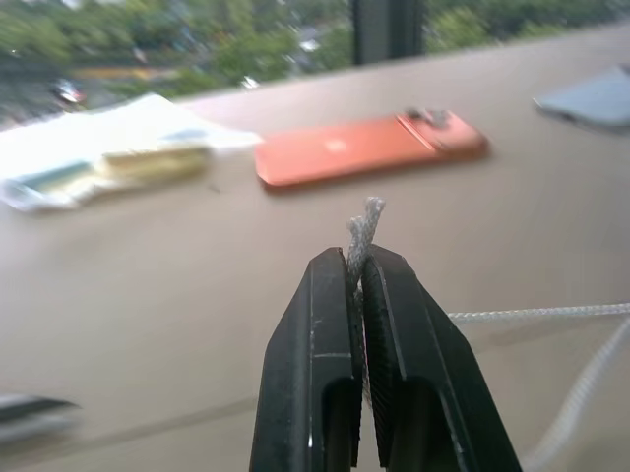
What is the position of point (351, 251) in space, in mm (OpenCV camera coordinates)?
(9, 3, 91)

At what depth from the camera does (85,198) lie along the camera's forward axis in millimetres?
321

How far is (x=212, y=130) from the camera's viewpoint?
15.40 inches

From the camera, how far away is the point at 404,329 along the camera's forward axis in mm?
66

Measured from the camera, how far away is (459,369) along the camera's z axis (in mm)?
62

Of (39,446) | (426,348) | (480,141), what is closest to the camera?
(426,348)

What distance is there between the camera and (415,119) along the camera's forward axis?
0.349 metres

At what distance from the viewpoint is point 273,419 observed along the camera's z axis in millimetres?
58

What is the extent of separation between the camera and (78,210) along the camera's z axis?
0.319 metres

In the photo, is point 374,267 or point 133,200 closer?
point 374,267

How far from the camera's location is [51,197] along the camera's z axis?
322 mm

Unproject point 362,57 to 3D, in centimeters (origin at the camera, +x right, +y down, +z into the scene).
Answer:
(11.7, -42.8, 89.4)

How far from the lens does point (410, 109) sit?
0.400 meters

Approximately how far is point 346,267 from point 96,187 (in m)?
0.311

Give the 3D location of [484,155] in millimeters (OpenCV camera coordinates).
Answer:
(136, -67, 302)

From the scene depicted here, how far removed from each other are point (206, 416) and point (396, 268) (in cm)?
10.4

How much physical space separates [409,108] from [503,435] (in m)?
0.390

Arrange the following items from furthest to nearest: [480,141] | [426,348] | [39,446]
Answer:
[480,141]
[39,446]
[426,348]

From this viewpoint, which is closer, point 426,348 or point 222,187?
point 426,348

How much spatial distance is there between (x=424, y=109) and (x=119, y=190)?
30.3 cm

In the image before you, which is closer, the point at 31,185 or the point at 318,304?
the point at 318,304

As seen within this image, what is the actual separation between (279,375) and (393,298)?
25mm
